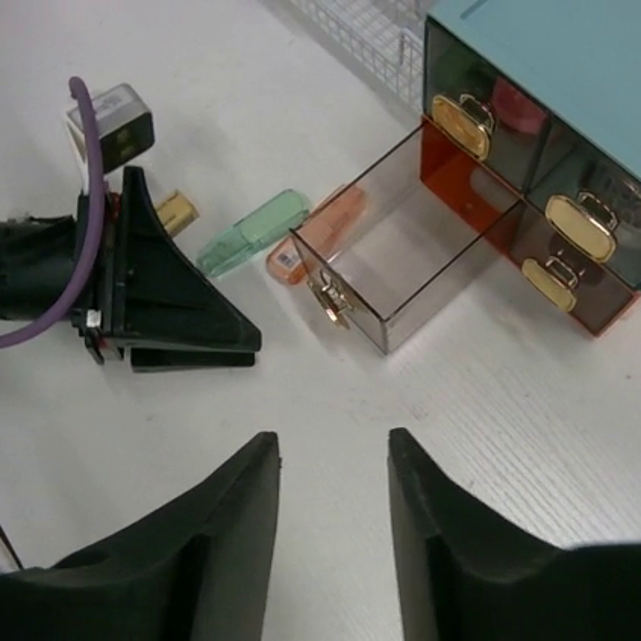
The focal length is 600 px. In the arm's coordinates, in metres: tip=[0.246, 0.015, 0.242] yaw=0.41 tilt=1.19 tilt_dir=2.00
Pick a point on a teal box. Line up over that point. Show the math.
Teal box: pixel (625, 91)
Where the gripper would land: (367, 514)
Gap right in the picture ≈ 0.123 m
Gap up in the picture ≈ 0.169 m
Picture right, in the arm's axes = (cos(yaw), sin(yaw)) = (cos(0.41), sin(0.41)) = (0.917, 0.399)
Picture up, in the arm's axes = (-sin(yaw), cos(yaw)) = (-0.399, 0.917)
Move = gap right * picture right + gap up * picture up = 0.123 * (0.917, 0.399) + 0.169 * (-0.399, 0.917) = (0.045, 0.204) m
Goal = tip + move = (0.246, 0.015) + (0.045, 0.204) = (0.291, 0.219) m
Length of the move = sqrt(0.045^2 + 0.204^2) = 0.209 m
Lined up to begin with (within 0.02 m)? 0.209 >= 0.02, so no
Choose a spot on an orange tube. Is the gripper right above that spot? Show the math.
Orange tube: pixel (329, 220)
Where the gripper would land: (367, 514)
Gap right in the picture ≈ -0.023 m
Gap up in the picture ≈ 0.194 m
Picture right, in the arm's axes = (cos(yaw), sin(yaw)) = (cos(0.41), sin(0.41)) = (0.917, 0.399)
Picture up, in the arm's axes = (-sin(yaw), cos(yaw)) = (-0.399, 0.917)
Move = gap right * picture right + gap up * picture up = -0.023 * (0.917, 0.399) + 0.194 * (-0.399, 0.917) = (-0.098, 0.169) m
Goal = tip + move = (0.246, 0.015) + (-0.098, 0.169) = (0.148, 0.184) m
Length of the move = sqrt((-0.098)^2 + 0.169^2) = 0.195 m
Lined up (within 0.02 m)? 0.195 >= 0.02, so no
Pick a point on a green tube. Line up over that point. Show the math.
Green tube: pixel (253, 234)
Where the gripper would land: (367, 514)
Gap right in the picture ≈ -0.075 m
Gap up in the picture ≈ 0.187 m
Picture right, in the arm's axes = (cos(yaw), sin(yaw)) = (cos(0.41), sin(0.41)) = (0.917, 0.399)
Picture up, in the arm's axes = (-sin(yaw), cos(yaw)) = (-0.399, 0.917)
Move = gap right * picture right + gap up * picture up = -0.075 * (0.917, 0.399) + 0.187 * (-0.399, 0.917) = (-0.143, 0.142) m
Goal = tip + move = (0.246, 0.015) + (-0.143, 0.142) = (0.103, 0.157) m
Length of the move = sqrt((-0.143)^2 + 0.142^2) = 0.202 m
Lined up to begin with (within 0.02 m)? 0.202 >= 0.02, so no
